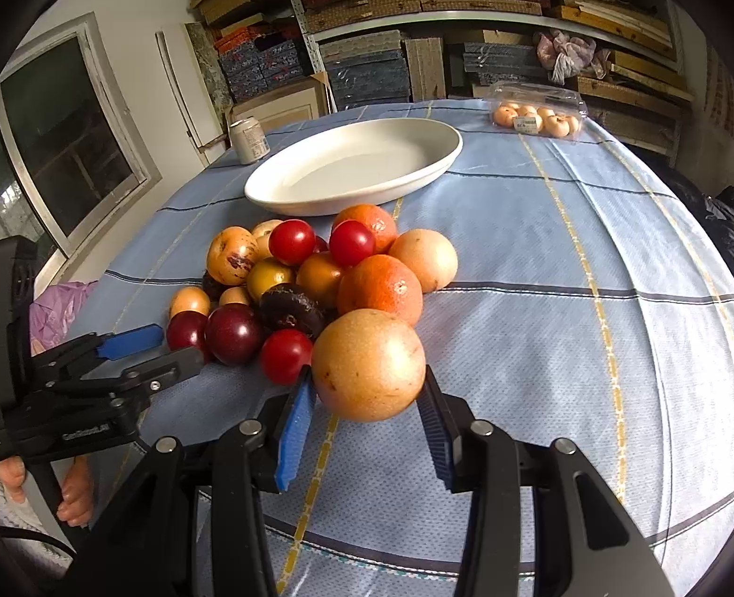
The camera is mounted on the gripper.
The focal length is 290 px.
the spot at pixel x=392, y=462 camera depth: 5 in
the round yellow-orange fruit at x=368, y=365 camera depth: 4 in
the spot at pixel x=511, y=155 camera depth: 12 in
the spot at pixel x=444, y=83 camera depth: 41 in
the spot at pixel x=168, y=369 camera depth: 5 in
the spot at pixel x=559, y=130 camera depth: 13 in
